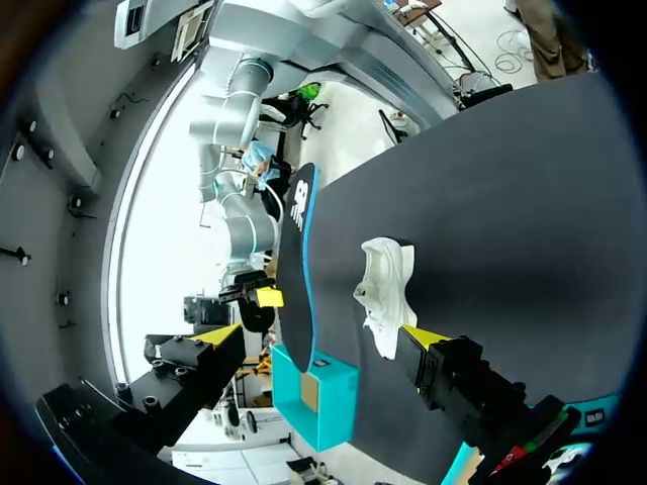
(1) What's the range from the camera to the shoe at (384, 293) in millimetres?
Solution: Roughly 421 mm.
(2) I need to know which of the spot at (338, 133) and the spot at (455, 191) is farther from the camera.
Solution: The spot at (338, 133).
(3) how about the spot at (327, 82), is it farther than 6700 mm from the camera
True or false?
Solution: False.
